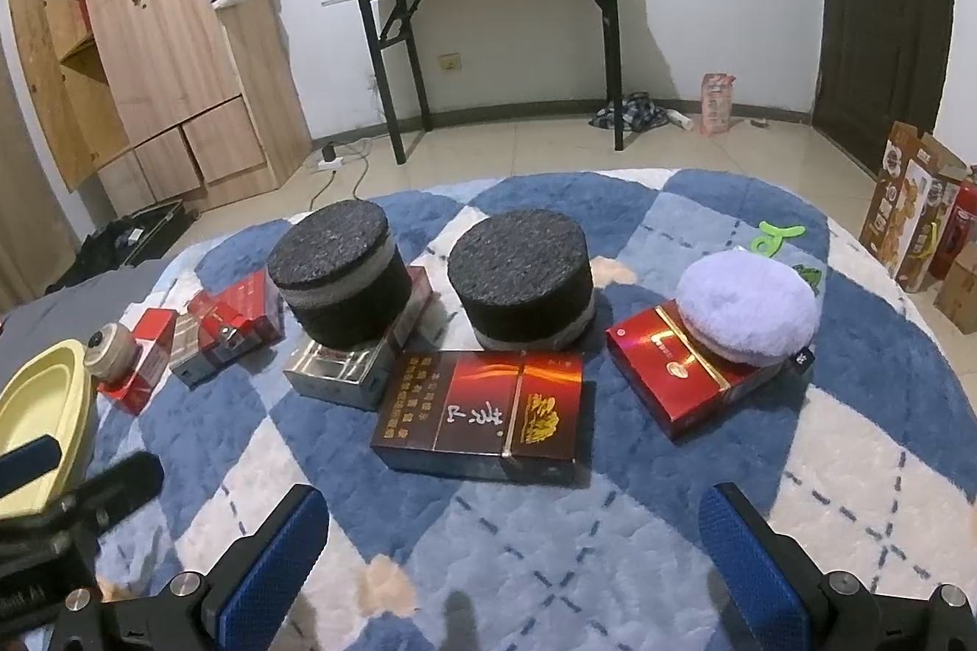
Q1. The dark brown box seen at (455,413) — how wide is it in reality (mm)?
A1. roughly 70 mm

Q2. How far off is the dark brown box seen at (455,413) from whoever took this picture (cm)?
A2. roughly 23.5 cm

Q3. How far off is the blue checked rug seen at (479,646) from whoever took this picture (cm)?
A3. roughly 18.3 cm

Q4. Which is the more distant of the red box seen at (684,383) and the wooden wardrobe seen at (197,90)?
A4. the wooden wardrobe

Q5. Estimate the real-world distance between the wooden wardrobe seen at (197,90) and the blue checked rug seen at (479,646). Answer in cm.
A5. roughly 208.6 cm

